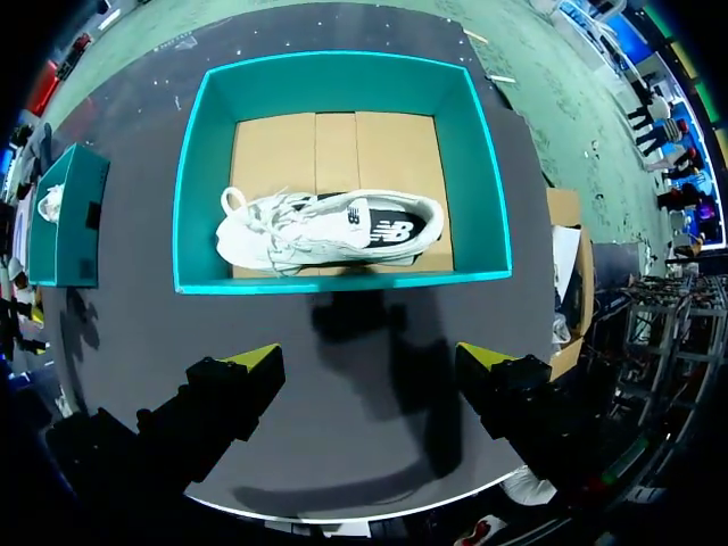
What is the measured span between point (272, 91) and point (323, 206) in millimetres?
223

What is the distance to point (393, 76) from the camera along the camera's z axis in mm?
273

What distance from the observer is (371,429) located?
1.146 feet

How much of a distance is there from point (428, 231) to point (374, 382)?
255 millimetres

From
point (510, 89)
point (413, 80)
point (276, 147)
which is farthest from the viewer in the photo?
point (510, 89)

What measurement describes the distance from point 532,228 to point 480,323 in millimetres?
227

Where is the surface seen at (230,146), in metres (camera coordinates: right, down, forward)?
(-0.228, -0.190, 0.315)

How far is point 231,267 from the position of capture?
0.32 m

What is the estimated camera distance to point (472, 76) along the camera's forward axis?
1.28 metres

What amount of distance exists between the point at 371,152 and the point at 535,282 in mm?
398

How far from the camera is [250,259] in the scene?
0.27 metres

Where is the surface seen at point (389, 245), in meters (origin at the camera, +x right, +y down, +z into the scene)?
(0.026, -0.022, 0.309)

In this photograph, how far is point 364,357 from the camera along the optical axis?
35.2 cm

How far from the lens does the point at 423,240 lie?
0.25 m

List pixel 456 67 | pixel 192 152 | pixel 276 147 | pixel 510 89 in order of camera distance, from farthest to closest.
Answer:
pixel 510 89
pixel 276 147
pixel 456 67
pixel 192 152

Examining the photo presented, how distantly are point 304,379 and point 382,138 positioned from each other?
40.9 centimetres

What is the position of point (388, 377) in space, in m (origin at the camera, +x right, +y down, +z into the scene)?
(0.031, 0.185, 0.356)

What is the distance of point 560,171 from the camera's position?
1333mm

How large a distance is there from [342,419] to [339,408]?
2.3 centimetres

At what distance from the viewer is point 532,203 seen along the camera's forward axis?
16.17 inches

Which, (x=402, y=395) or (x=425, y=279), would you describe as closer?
(x=425, y=279)

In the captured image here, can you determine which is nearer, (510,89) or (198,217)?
(198,217)

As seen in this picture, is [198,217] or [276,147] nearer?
[198,217]
